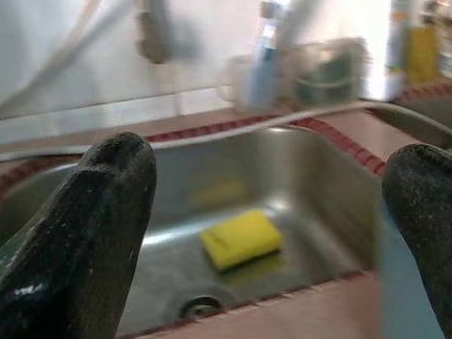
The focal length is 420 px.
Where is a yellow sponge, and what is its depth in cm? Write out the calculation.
Location: (240, 237)
Endpoints: (206, 254), (275, 226)
Size in pixels = √((275 − 206)² + (254 − 226)²) = 74 px
Physical size ≈ 9.9 cm
Depth = focal length × physical size ÷ size in pixels = 420 × 9.9 ÷ 74 = 56.2 cm
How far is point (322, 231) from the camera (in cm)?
56.0
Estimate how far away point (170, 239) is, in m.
0.583
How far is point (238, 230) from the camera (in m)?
0.569
